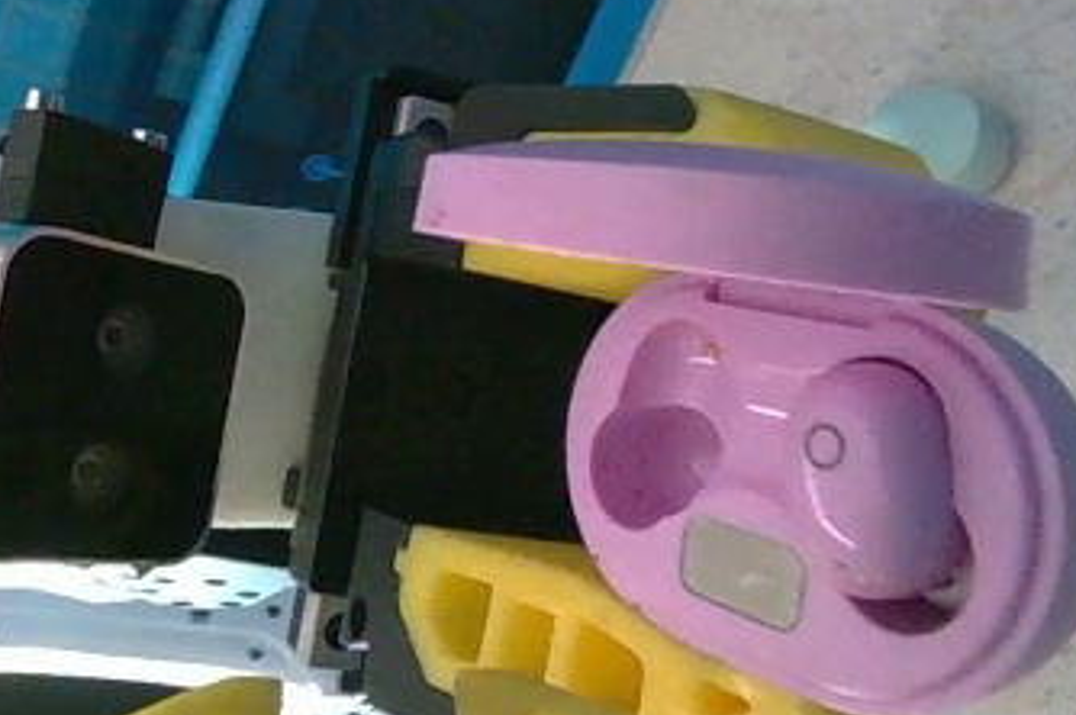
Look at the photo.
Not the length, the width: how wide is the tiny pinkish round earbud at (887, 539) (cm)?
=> 1.2
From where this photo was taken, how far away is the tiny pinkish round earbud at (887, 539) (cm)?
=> 11.0
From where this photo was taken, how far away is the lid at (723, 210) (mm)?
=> 96
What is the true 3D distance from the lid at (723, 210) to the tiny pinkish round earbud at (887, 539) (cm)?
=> 3.6
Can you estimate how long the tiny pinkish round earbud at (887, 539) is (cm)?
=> 2.1
